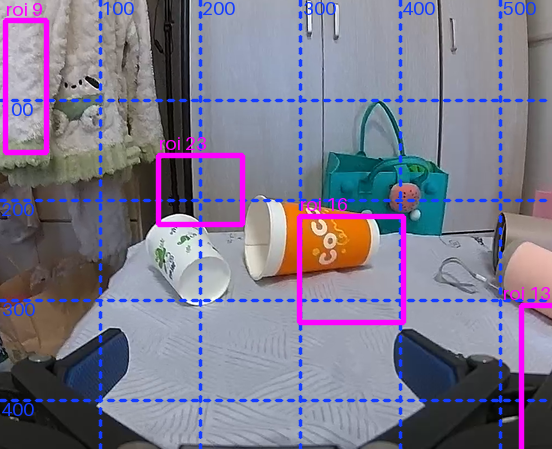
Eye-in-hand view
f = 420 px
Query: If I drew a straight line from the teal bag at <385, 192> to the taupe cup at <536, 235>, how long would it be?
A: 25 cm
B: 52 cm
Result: B
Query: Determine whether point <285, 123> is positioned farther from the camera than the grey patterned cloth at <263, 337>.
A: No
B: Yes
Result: B
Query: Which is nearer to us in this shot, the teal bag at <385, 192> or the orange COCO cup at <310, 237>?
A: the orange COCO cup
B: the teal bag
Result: A
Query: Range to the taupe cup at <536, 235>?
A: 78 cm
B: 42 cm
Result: B
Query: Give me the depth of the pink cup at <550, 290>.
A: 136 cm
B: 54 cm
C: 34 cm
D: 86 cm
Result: C
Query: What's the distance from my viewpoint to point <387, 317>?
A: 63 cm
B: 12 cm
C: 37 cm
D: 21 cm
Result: C
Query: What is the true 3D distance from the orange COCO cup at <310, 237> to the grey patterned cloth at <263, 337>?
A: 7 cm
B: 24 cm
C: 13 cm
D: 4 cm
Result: C
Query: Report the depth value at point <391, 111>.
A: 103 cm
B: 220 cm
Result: A
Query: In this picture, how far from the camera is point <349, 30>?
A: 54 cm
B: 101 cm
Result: B
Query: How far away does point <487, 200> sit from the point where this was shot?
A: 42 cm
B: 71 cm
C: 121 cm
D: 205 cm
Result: C
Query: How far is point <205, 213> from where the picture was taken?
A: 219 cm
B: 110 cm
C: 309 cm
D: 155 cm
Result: B
